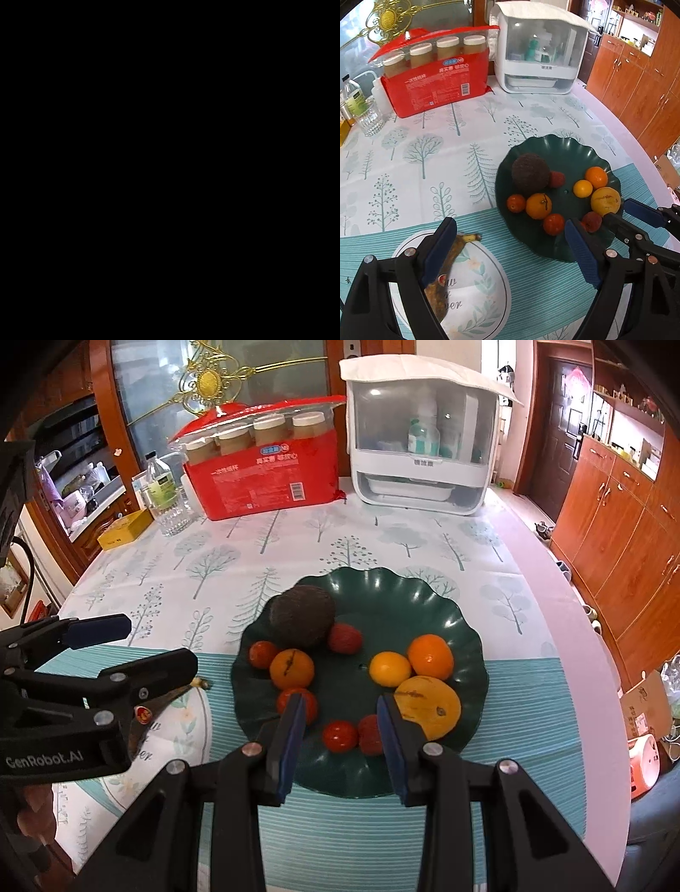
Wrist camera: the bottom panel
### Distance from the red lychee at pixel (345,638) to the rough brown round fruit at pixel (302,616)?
Looks like 0.044 m.

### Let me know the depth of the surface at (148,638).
Estimated at 0.295 m.

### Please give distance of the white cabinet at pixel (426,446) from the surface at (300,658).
0.390 m or so.

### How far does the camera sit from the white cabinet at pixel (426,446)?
About 0.334 m.

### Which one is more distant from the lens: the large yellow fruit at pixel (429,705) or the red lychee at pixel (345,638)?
The farther one is the red lychee.

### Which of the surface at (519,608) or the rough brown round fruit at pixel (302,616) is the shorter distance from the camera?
The rough brown round fruit at pixel (302,616) is closer.

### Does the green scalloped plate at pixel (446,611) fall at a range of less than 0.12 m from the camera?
no

